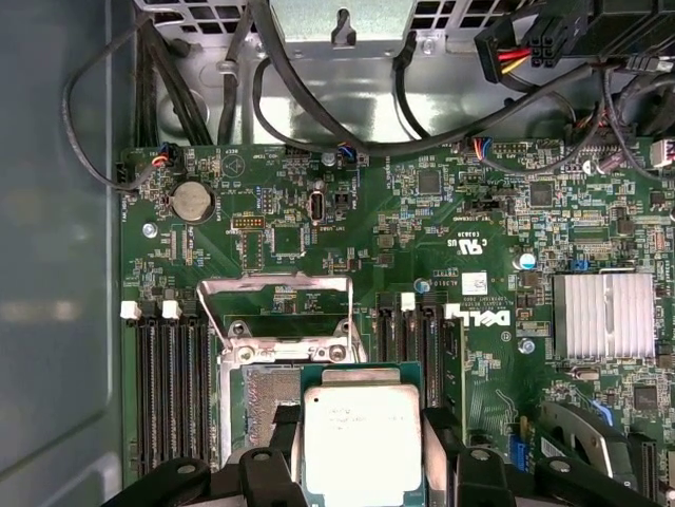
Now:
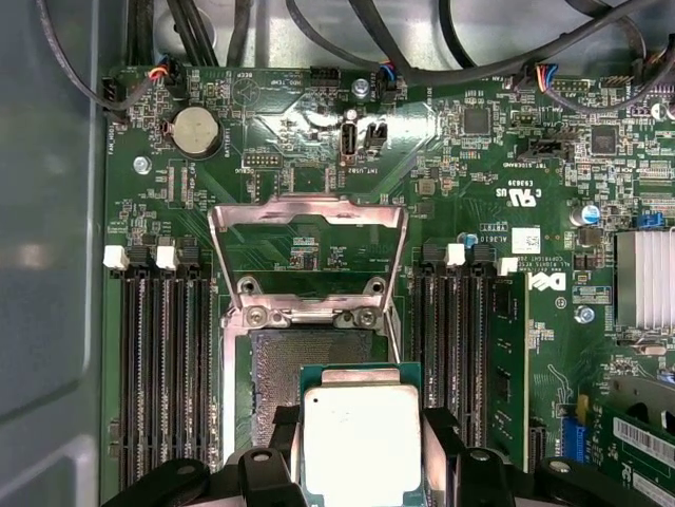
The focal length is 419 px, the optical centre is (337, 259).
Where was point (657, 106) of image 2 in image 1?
[588, 162]
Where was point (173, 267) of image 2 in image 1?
[176, 317]
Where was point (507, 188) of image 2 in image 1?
[457, 239]
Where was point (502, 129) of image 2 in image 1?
[451, 188]
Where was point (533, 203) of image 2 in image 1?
[479, 251]
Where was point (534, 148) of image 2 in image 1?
[476, 206]
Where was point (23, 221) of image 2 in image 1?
[58, 291]
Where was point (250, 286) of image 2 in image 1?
[241, 328]
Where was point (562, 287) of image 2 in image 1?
[507, 323]
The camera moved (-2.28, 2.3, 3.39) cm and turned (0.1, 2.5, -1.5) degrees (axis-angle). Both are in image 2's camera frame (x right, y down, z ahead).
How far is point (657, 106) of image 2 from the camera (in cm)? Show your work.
In image 1: (588, 162)
Lens distortion: small
Without the rotation = (588, 162) rotated by (-0.1, -2.5, 1.5) degrees = (566, 171)
Disparity in x = 566 - 657 = -91 px
Pixels from centre = 566 - 337 = 229 px
Depth = (focal length · move right - pixels from centre · move ahead) / disparity = (419 · (-2.28) - 229 · 3.39) / (-91) = (-955.32 - 776.31) / (-91) = -1731.63 / (-91) = 19.0 cm
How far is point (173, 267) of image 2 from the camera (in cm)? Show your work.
In image 1: (176, 317)
Lens distortion: small
Without the rotation = (176, 317) rotated by (-0.1, -2.5, 1.5) degrees = (153, 314)
Disparity in y = 314 - 267 = 47 px
Pixels from centre = 314 - 259 = 55 px
Depth = (focal length · move down - pixels from centre · move ahead) / disparity = (419 · 2.3 - 55 · 3.39) / 47 = (963.7 - 186.45) / 47 = 777.25 / 47 = 16.5 cm
